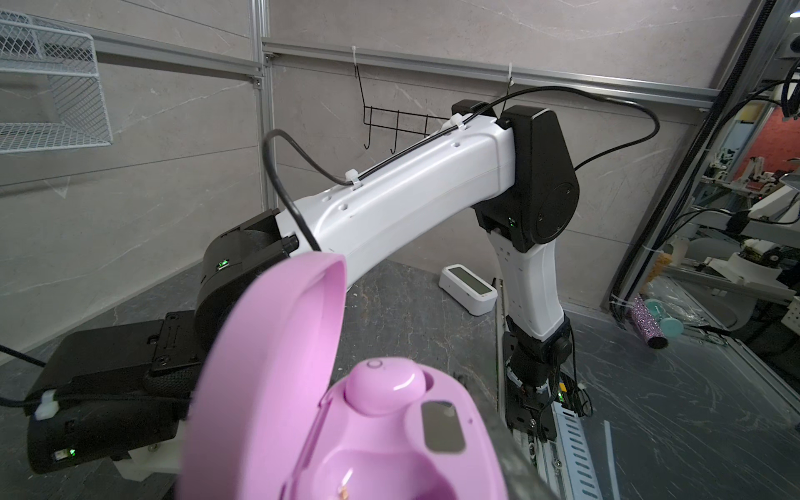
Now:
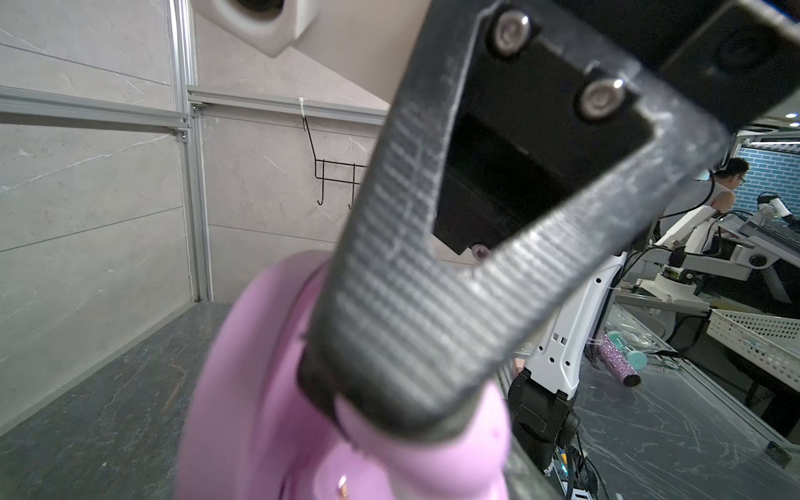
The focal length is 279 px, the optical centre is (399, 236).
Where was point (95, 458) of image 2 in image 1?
hidden
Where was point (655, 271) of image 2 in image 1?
[730, 250]
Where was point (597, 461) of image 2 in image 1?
[593, 395]
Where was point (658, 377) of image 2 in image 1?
[693, 347]
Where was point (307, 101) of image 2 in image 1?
[359, 49]
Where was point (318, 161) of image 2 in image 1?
[366, 108]
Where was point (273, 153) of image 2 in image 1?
[329, 99]
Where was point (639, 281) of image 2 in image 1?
[708, 260]
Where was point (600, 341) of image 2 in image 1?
[632, 304]
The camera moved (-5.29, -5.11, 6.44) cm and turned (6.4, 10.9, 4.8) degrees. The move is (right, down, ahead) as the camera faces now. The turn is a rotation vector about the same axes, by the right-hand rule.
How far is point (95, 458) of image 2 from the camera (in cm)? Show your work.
In image 1: hidden, so can't triangulate
Estimated depth ~ 37.2 cm
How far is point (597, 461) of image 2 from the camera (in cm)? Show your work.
In image 1: (593, 395)
Lens distortion: small, but non-square pixels can throw off triangulation
Estimated depth ~ 45.5 cm
